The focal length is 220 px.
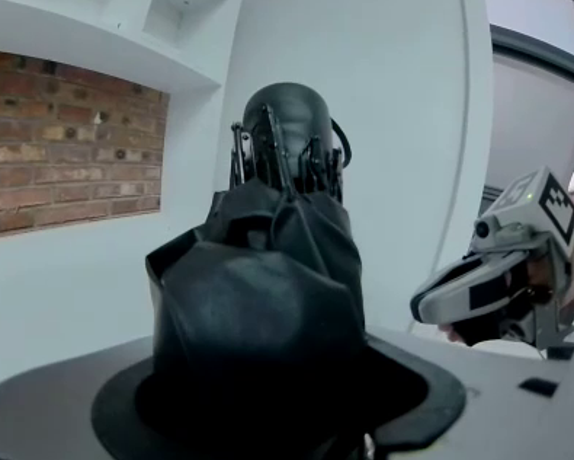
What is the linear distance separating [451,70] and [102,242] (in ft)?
4.254

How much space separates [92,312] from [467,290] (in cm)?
61.3

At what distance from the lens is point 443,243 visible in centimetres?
70.3

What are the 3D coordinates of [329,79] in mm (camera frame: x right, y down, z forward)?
(173, -600, 759)

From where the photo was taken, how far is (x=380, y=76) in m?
0.689

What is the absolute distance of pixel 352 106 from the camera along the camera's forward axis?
2.467 ft

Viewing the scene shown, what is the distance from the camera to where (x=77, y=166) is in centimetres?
49.3

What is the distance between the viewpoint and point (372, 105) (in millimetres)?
724

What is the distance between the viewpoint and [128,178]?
674 millimetres

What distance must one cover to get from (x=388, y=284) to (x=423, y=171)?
44.8 centimetres

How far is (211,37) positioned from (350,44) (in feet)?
1.785

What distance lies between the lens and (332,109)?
782 millimetres

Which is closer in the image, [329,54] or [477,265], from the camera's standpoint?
[477,265]

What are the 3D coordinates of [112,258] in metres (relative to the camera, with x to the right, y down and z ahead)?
(-0.467, 0.082, 0.492)

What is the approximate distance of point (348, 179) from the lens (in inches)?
31.92

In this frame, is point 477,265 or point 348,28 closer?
point 477,265

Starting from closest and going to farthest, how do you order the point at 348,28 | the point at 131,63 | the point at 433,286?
1. the point at 433,286
2. the point at 131,63
3. the point at 348,28

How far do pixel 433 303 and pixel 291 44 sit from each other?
107.4 cm

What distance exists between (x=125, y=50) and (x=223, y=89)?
0.975 feet

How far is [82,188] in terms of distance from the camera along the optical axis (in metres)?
0.525

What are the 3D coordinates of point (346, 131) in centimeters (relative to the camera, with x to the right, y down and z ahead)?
(23.1, -37.5, 78.0)

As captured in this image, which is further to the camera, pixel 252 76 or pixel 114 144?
pixel 252 76

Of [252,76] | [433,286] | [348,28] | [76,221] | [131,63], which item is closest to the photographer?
[433,286]
